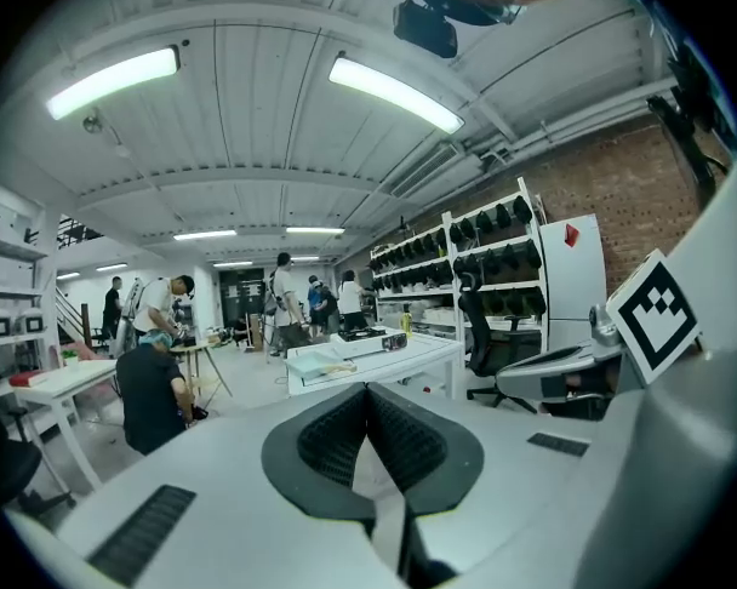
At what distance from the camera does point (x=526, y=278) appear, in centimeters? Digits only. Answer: 188.7
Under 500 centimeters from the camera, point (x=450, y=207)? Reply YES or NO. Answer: YES
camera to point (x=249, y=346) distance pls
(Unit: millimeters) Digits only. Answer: 4052
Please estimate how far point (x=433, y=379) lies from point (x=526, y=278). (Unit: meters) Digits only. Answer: 1.984
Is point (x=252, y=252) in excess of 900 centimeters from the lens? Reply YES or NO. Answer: NO
